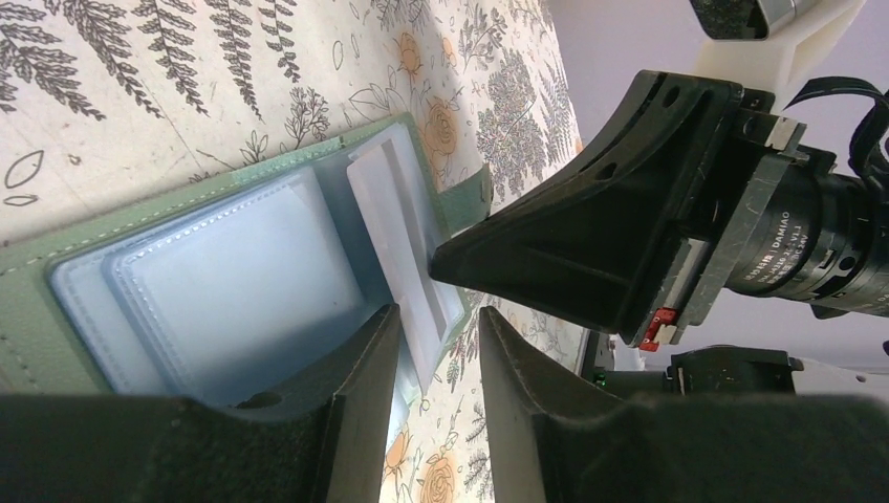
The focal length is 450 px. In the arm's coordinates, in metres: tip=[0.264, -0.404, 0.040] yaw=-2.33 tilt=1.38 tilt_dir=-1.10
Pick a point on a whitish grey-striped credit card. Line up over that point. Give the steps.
Whitish grey-striped credit card: at (393, 225)
Going straight down, the gripper lands at: (372, 319)
Gap right in the image ~ -0.003 m
Gap up in the image ~ 0.034 m
Image right, in the arm's axes = (cos(yaw), sin(yaw)) = (cos(-2.33), sin(-2.33)) = (-0.688, -0.725)
Image up, in the arm's axes = (-sin(yaw), cos(yaw)) = (0.725, -0.688)
Move = gap right * image right + gap up * image up = -0.003 * (-0.688, -0.725) + 0.034 * (0.725, -0.688) = (0.027, -0.021) m
New position = tip + move = (0.264, -0.404) + (0.027, -0.021) = (0.291, -0.425) m
Distance to move = sqrt(0.027**2 + (-0.021)**2) = 0.034 m
Lined up before moving (within 0.02 m)? 0.034 >= 0.02, so no
